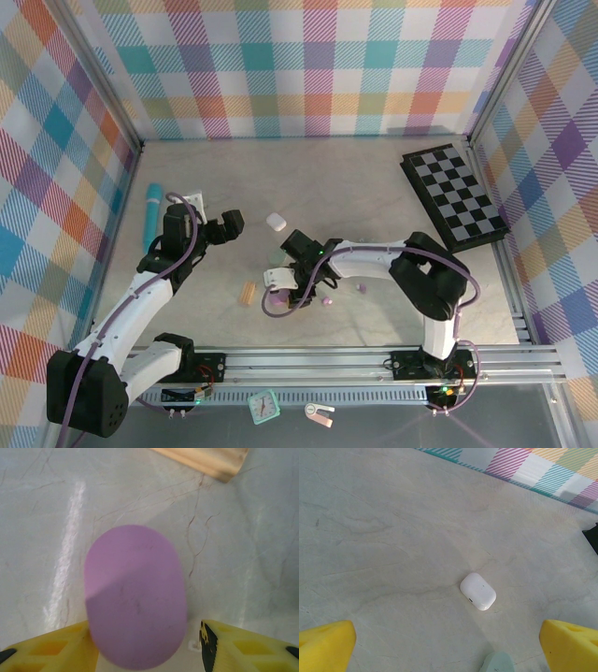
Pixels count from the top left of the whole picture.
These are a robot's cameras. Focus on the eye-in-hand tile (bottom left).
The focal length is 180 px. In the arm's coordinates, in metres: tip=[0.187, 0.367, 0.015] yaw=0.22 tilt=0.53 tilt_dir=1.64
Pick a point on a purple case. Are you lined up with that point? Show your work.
Purple case: pixel (136, 593)
Going straight down, the gripper lands at: (150, 629)
Error right in the picture ~ -0.008 m
Error up in the picture ~ 0.021 m
Picture right, in the arm's axes = (cos(yaw), sin(yaw)) = (cos(0.22), sin(0.22)) = (0.976, 0.218)
Picture up, in the arm's axes = (-sin(yaw), cos(yaw)) = (-0.218, 0.976)
Move = error right * picture right + error up * picture up = -0.008 * (0.976, 0.218) + 0.021 * (-0.218, 0.976) = (-0.012, 0.019) m
New position = tip + move = (0.187, 0.367) + (-0.012, 0.019) = (0.175, 0.386) m
Distance to move = sqrt((-0.012)**2 + 0.019**2) = 0.022 m
Lined up (within 0.02 m)? 0.022 >= 0.02, so no
